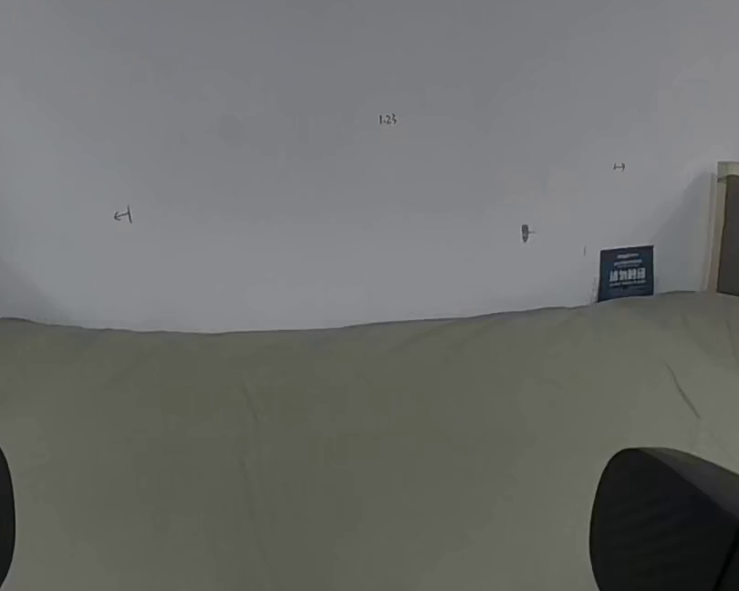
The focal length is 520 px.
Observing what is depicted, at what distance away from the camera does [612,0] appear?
108.4cm

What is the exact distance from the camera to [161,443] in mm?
707

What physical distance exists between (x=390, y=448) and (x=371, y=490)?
0.095 meters

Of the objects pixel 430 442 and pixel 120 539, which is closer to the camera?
pixel 120 539

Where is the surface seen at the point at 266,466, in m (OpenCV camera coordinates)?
(-0.133, 0.236, 0.676)

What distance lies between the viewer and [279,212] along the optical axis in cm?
116.3

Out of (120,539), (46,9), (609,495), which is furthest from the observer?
(46,9)

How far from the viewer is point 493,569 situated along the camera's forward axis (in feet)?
1.642

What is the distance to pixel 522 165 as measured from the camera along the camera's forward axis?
1189 mm

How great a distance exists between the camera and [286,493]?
624mm

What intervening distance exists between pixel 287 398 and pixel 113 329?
1.762 ft

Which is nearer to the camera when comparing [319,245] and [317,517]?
[317,517]

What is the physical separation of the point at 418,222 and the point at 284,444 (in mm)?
656

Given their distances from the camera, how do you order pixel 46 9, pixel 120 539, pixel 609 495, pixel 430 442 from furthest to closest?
pixel 46 9 > pixel 430 442 > pixel 120 539 > pixel 609 495

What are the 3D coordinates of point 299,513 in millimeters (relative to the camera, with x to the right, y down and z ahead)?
(-77, 264, 589)

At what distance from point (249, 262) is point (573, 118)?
864 millimetres

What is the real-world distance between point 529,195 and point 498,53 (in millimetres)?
349

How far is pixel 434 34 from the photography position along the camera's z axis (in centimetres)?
107.5

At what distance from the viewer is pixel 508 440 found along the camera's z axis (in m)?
0.726

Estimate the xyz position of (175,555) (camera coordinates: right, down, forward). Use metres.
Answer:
(-0.202, 0.296, 0.506)

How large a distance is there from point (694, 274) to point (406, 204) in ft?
2.926

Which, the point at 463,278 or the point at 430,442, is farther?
the point at 463,278

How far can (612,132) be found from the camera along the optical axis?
1188 mm
